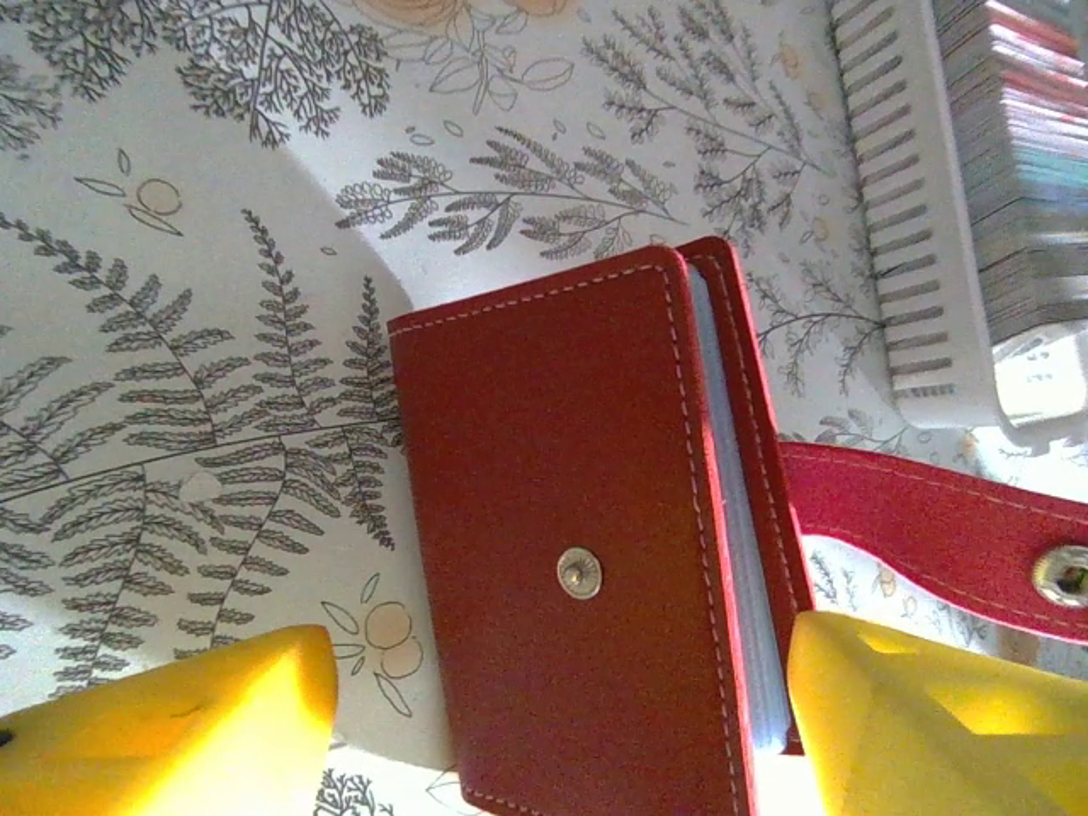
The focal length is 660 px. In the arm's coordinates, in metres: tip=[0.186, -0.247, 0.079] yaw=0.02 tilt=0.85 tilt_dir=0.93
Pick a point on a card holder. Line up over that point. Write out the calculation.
Card holder: at (561, 563)
Spot straight below the gripper: (394, 610)
Gap right in the picture ≈ 0.014 m
Gap up in the picture ≈ 0.011 m
Picture right, in the arm's axes = (cos(yaw), sin(yaw)) = (cos(0.02), sin(0.02)) = (1.000, 0.020)
Picture up, in the arm's axes = (-sin(yaw), cos(yaw)) = (-0.020, 1.000)
Move = gap right × picture right + gap up × picture up = 0.014 × (1.000, 0.020) + 0.011 × (-0.020, 1.000) = (0.014, 0.011) m
Target = tip + move = (0.186, -0.247) + (0.014, 0.011) = (0.200, -0.236) m
Distance to move = √(0.014² + 0.011²) = 0.018 m
Lined up to begin with (within 0.02 m)? 0.018 < 0.02, so yes
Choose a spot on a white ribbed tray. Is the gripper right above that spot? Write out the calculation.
White ribbed tray: at (901, 223)
Spot straight below the gripper: (394, 610)
Gap right in the picture ≈ 0.190 m
Gap up in the picture ≈ 0.132 m
Picture right, in the arm's axes = (cos(yaw), sin(yaw)) = (cos(0.02), sin(0.02)) = (1.000, 0.020)
Picture up, in the arm's axes = (-sin(yaw), cos(yaw)) = (-0.020, 1.000)
Move = gap right × picture right + gap up × picture up = 0.190 × (1.000, 0.020) + 0.132 × (-0.020, 1.000) = (0.187, 0.136) m
Target = tip + move = (0.186, -0.247) + (0.187, 0.136) = (0.373, -0.111) m
Distance to move = √(0.187² + 0.136²) = 0.231 m
Lined up (within 0.02 m)? 0.231 ≥ 0.02, so no
